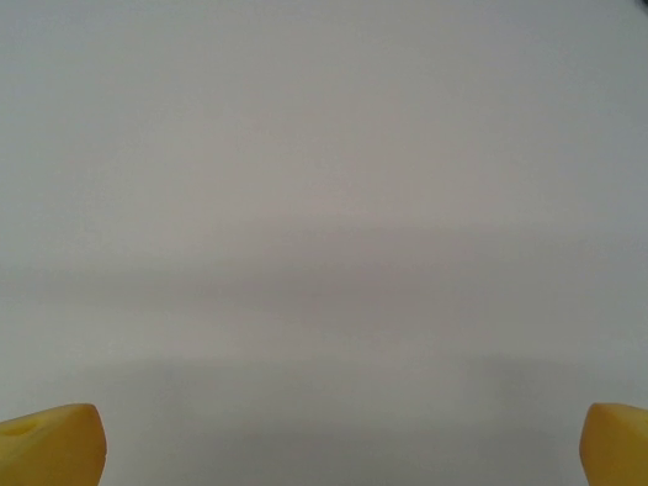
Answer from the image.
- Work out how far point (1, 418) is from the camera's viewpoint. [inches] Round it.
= 6
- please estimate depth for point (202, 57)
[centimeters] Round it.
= 30
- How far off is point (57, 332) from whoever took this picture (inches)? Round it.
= 7
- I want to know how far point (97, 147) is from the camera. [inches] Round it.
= 9
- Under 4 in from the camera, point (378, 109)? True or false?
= false
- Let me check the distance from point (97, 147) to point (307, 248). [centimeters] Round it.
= 12
